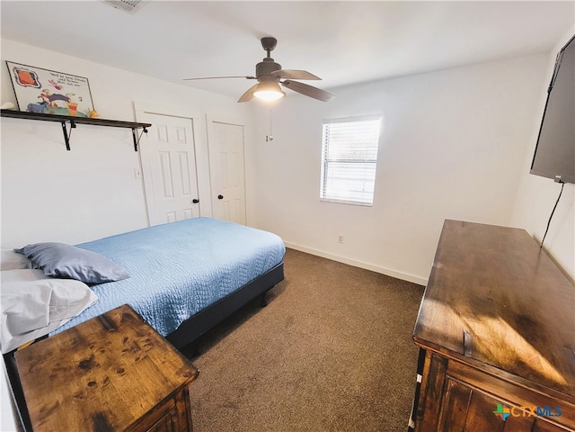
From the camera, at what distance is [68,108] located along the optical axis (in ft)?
7.20

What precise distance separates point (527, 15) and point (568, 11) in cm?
20

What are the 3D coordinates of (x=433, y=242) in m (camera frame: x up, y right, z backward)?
(-0.30, 1.67, -2.73)

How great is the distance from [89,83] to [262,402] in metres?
3.11

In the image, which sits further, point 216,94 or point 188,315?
point 216,94

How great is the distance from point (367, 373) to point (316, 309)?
80 centimetres

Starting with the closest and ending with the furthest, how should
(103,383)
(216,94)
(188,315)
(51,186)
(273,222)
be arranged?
(103,383) < (188,315) < (51,186) < (216,94) < (273,222)

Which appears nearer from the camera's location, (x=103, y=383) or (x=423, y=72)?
(x=103, y=383)

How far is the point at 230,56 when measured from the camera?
83.8 inches

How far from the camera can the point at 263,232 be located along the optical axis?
260 cm

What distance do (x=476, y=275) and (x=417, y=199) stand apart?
68.7 inches

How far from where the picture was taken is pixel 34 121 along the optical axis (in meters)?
2.06

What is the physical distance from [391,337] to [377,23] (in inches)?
93.8

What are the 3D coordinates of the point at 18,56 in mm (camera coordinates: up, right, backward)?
(1286, -2171, -1929)

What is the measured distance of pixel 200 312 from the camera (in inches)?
68.7

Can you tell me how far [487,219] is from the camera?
2424mm

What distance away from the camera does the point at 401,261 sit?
299 cm

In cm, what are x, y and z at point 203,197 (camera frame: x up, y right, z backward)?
(27, -122, -347)

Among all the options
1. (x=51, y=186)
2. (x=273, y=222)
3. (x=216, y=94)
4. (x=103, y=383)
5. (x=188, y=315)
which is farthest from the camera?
(x=273, y=222)

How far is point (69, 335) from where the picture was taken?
1.02 meters

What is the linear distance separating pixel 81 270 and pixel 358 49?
8.40 ft

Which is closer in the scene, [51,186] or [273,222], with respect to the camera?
[51,186]

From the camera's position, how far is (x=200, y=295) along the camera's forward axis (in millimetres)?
1703
